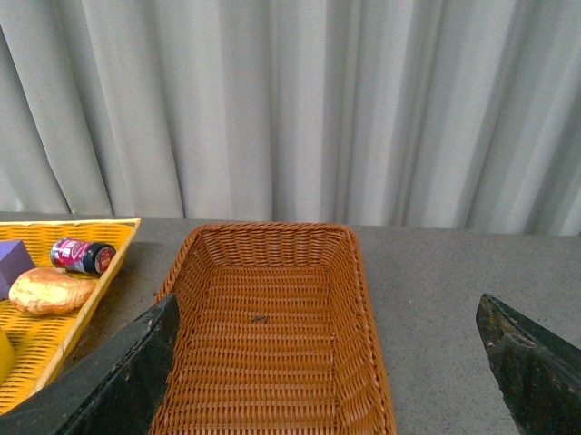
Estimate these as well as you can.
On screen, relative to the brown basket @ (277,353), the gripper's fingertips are higher.
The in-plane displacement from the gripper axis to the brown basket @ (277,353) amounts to 2.4 centimeters left and 26.6 centimeters down.
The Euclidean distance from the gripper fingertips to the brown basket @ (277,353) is 33.6 centimeters.
